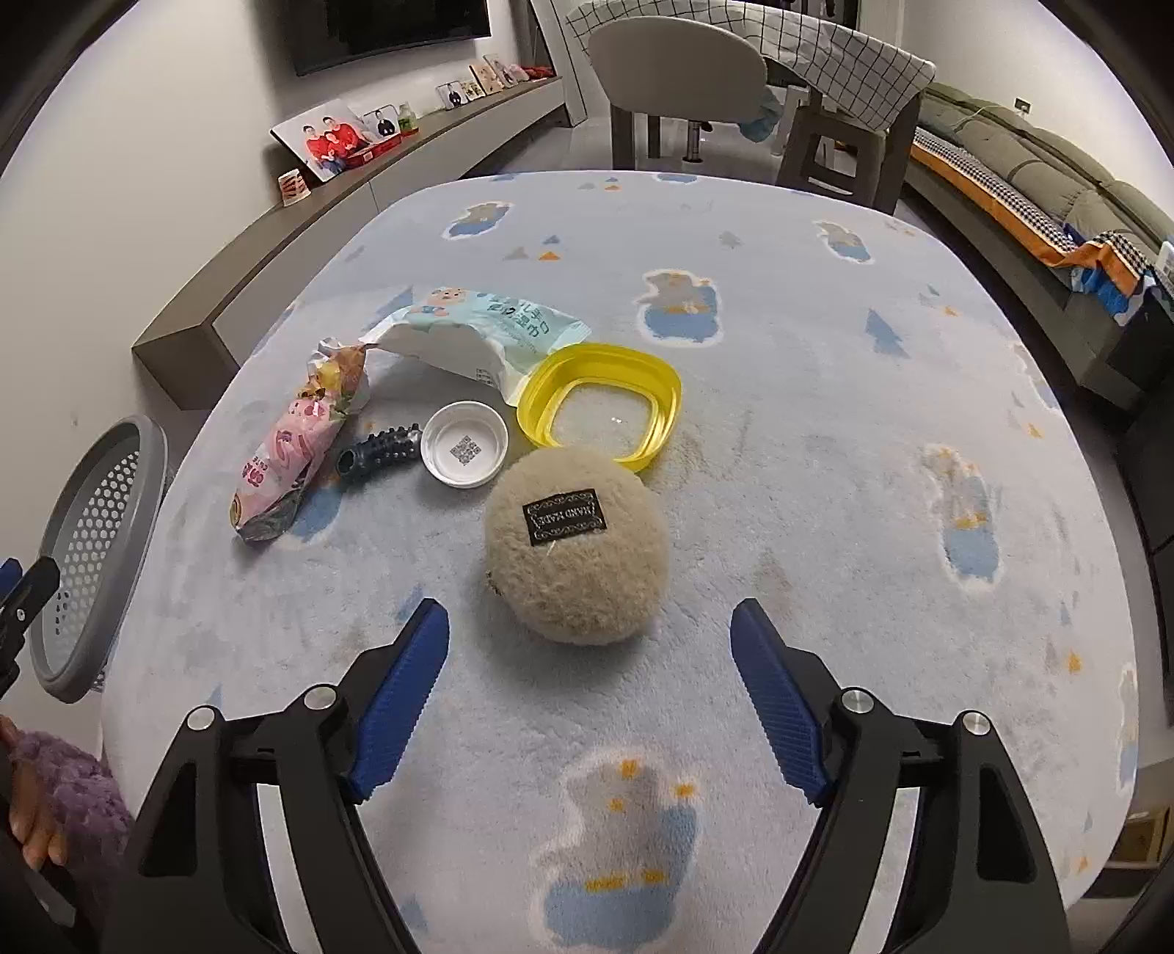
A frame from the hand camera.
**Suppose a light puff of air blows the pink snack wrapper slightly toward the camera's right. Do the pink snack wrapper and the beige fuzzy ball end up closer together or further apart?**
closer together

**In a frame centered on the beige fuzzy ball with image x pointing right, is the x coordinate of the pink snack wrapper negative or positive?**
negative

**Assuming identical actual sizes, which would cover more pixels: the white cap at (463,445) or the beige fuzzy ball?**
the beige fuzzy ball

